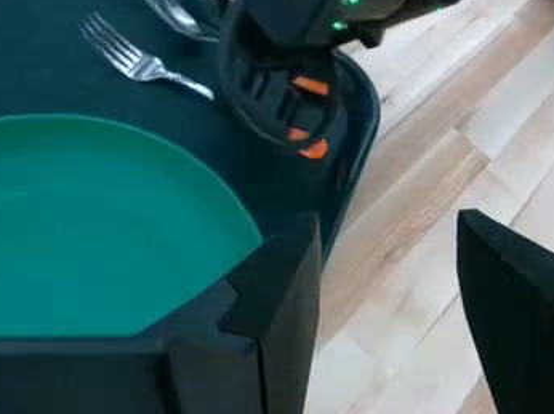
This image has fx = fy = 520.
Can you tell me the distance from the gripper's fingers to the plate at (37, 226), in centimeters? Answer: 27.1 centimeters
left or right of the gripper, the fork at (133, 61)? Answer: left
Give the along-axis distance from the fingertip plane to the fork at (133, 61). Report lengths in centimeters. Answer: 30.1 centimeters
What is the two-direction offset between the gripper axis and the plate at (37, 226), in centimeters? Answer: left by 18.8 centimeters / down by 9.3 centimeters
